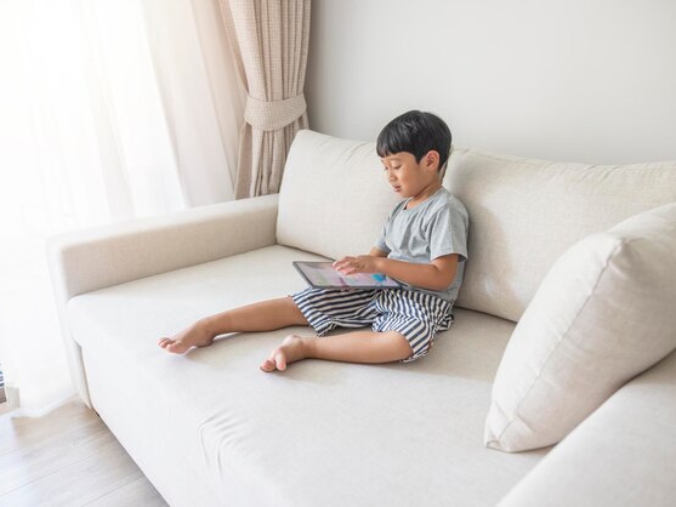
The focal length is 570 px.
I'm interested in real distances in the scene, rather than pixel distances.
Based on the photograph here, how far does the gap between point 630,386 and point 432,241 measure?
0.68 metres

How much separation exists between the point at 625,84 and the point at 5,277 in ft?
6.52

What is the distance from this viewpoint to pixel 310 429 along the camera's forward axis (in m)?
1.03

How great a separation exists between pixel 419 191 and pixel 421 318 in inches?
14.8

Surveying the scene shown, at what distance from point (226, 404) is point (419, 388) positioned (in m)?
0.39

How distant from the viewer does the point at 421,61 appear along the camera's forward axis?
197cm

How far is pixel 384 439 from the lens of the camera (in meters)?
0.99

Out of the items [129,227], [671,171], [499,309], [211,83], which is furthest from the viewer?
[211,83]

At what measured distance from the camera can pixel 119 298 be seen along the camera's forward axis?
170 cm

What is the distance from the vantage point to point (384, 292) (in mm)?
1486

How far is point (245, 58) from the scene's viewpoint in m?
2.29

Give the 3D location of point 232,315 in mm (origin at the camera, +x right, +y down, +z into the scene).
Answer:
(-267, 158, 1434)

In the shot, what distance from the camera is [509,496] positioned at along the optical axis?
639 millimetres

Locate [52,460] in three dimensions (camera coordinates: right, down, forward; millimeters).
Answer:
(-848, 615, 1686)

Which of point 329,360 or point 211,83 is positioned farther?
point 211,83

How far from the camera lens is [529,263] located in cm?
132

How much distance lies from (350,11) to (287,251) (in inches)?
38.3

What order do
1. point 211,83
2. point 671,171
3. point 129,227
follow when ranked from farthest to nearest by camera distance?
point 211,83, point 129,227, point 671,171

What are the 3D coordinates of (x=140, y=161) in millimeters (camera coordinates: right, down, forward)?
(-776, -360, 2225)

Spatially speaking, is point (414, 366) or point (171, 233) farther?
point (171, 233)

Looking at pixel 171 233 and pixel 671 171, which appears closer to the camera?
pixel 671 171

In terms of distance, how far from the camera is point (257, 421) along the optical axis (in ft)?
3.49

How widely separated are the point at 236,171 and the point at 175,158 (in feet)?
0.96
